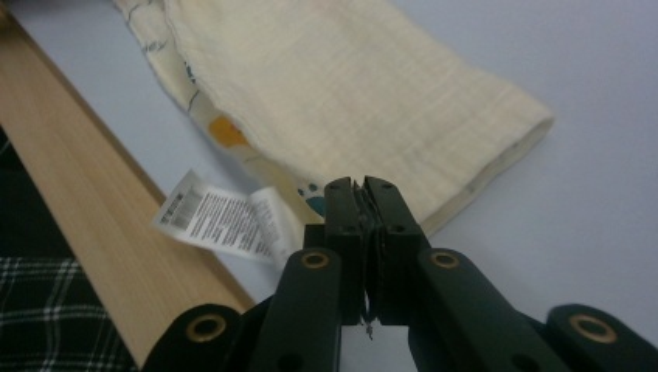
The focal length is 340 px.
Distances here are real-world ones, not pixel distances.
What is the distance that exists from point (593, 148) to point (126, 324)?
0.231 metres

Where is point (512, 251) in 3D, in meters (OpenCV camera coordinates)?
(0.076, 0.027, 0.139)

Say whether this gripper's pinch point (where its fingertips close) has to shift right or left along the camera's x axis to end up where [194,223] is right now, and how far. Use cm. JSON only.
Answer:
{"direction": "left", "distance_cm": 7.1}

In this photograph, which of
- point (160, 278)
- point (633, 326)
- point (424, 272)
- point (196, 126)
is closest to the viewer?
point (424, 272)

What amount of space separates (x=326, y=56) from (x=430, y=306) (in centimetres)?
18.1

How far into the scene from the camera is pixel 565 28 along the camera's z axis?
208 millimetres

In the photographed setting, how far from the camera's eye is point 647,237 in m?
0.138

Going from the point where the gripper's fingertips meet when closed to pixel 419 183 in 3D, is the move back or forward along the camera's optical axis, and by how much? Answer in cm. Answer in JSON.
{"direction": "forward", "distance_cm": 4.3}

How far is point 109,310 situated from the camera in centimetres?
15.0

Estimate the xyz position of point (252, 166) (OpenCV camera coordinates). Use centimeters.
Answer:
(-3.7, -0.9, 16.5)

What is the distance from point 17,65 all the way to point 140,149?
14.5 cm

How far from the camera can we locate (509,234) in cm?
14.3

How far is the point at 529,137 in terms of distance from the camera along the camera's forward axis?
0.544 ft

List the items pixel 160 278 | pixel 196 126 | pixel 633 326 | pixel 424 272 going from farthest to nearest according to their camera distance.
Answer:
1. pixel 196 126
2. pixel 160 278
3. pixel 633 326
4. pixel 424 272

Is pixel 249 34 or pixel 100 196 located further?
pixel 249 34

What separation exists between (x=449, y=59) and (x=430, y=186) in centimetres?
9.4

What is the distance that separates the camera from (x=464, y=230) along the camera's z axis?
146 millimetres

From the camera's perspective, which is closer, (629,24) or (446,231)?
(446,231)

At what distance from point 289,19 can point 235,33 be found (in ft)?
0.126

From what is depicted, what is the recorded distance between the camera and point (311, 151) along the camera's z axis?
0.563 feet

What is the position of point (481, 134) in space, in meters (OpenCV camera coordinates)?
(0.077, -0.026, 0.169)

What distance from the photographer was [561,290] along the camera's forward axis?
130 millimetres

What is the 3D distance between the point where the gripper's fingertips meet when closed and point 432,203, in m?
0.051

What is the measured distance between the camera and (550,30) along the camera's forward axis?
0.208 m

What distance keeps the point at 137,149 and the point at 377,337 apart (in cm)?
15.9

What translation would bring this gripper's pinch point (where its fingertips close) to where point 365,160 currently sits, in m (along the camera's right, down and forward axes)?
(0.009, -0.019, 0.055)
